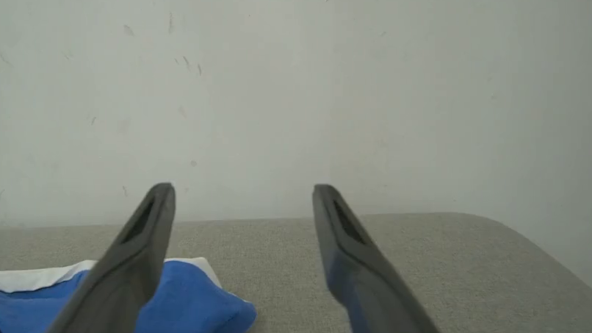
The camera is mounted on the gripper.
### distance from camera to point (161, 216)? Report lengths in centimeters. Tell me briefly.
From the viewpoint of this photo, point (161, 216) is 9.1 centimeters away.

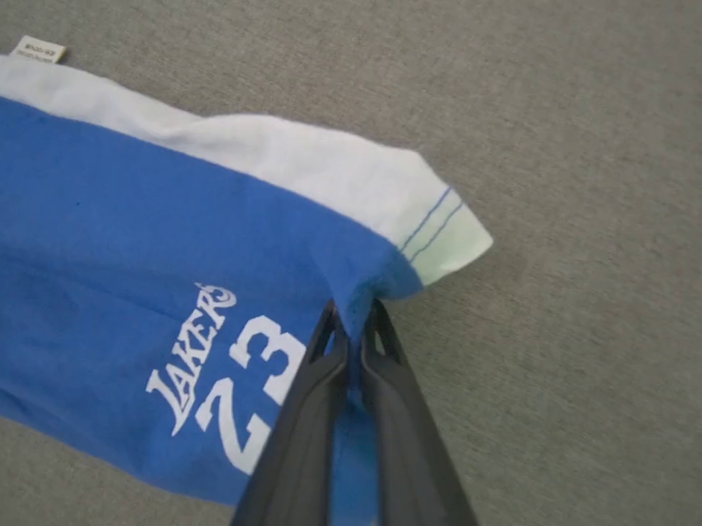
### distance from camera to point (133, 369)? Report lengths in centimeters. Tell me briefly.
From the viewpoint of this photo, point (133, 369) is 13.7 centimeters away.

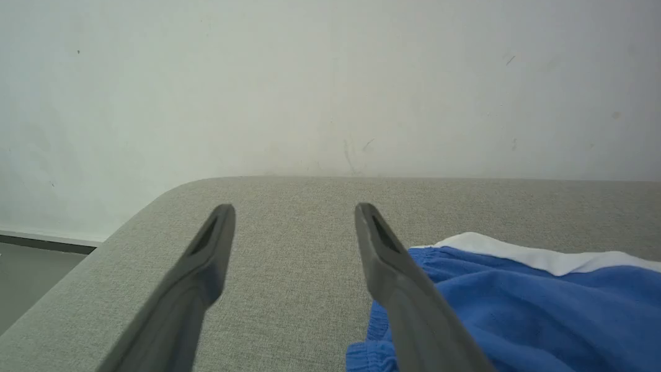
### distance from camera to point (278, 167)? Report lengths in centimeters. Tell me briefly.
From the viewpoint of this photo, point (278, 167) is 59.6 centimeters away.

